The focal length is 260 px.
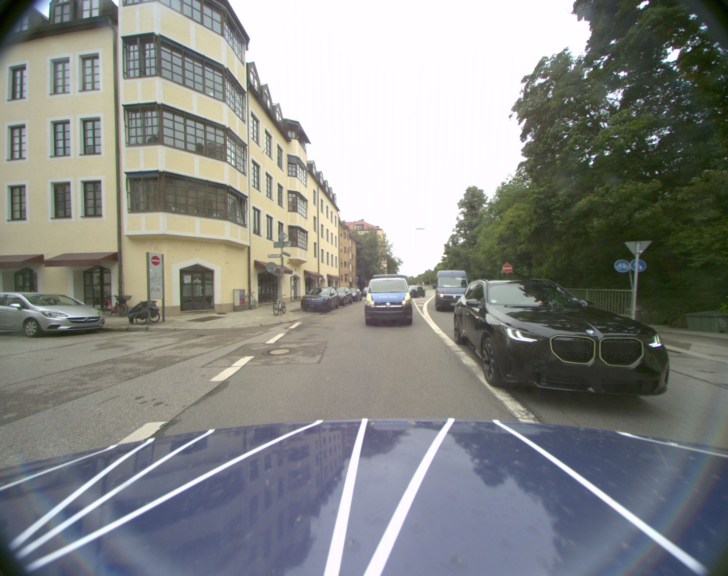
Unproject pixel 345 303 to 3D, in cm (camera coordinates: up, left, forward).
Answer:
(-108, 169, 2199)

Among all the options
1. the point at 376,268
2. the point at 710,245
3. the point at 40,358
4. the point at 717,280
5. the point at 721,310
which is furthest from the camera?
the point at 376,268

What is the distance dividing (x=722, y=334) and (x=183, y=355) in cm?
1875

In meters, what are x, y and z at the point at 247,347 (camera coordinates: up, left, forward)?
(-1.64, 3.45, 7.48)

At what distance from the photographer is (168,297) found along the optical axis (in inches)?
498

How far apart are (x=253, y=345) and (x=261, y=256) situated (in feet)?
39.4

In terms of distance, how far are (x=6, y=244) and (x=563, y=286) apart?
36.8m

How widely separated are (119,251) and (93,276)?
189 inches

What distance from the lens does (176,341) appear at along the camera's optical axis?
321 inches

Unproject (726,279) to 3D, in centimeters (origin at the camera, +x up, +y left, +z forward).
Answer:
(44, -1390, 984)

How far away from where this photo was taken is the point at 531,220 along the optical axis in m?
15.2

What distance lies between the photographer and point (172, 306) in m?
12.7

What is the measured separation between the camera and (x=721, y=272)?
1042cm

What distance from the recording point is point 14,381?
471 centimetres

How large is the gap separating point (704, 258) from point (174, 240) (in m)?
23.0

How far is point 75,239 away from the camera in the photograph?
1308 centimetres

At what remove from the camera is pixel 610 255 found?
13.4 meters

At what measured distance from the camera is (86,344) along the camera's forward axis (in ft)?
25.9

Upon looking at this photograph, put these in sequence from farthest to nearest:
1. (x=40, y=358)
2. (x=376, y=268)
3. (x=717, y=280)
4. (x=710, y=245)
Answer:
(x=376, y=268), (x=717, y=280), (x=710, y=245), (x=40, y=358)

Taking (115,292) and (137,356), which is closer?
(137,356)

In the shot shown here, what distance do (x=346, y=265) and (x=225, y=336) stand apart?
45263mm

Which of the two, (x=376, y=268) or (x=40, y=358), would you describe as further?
(x=376, y=268)

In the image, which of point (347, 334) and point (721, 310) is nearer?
point (347, 334)
